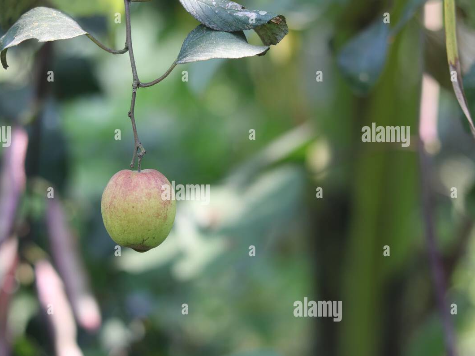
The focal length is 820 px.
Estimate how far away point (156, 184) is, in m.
0.365
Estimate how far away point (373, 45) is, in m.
0.480
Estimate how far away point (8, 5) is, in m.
0.400
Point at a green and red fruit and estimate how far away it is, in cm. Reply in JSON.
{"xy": [138, 209], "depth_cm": 36.0}
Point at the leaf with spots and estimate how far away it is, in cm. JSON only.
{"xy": [40, 29], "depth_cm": 35.1}
